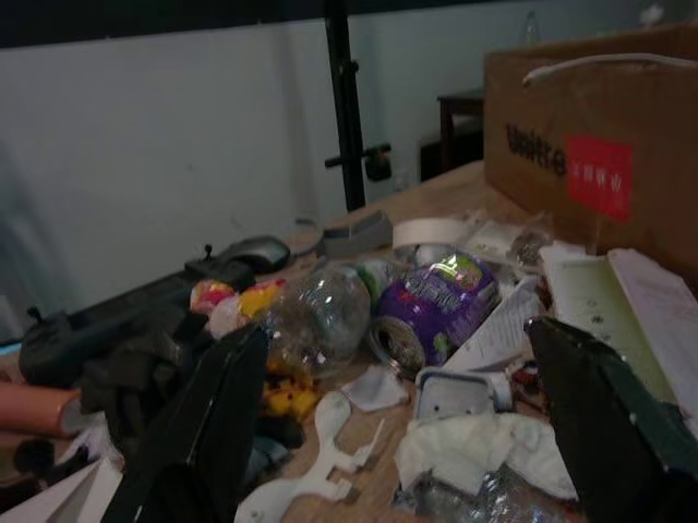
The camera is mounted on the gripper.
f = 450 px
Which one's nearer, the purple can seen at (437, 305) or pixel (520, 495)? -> Pretty sure it's pixel (520, 495).
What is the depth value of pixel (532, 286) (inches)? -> I'd estimate 12.2 inches.
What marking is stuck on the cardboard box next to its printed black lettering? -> A red label with pale characters
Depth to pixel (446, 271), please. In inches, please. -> Depth: 13.1 inches.
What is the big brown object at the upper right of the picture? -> A cardboard box
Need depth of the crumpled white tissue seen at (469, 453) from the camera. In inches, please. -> I'd say 8.5 inches.
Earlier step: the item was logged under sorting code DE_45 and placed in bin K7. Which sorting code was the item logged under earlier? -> DE_45
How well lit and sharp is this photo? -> The photo is dim and somewhat soft and grainy.
